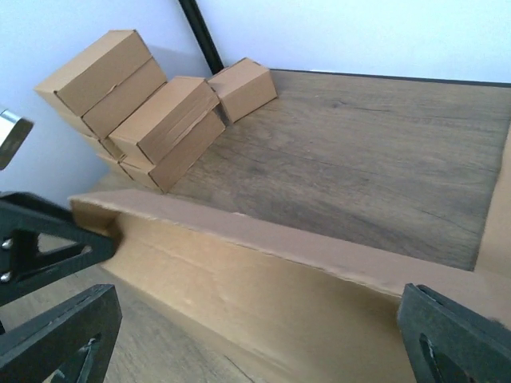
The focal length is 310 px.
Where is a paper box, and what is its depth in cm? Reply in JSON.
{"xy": [148, 135], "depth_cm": 51.2}
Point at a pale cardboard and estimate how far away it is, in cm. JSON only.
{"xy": [105, 147], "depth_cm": 56.2}
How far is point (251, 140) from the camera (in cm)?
58.0
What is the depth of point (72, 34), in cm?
61.1
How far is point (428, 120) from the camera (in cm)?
46.7
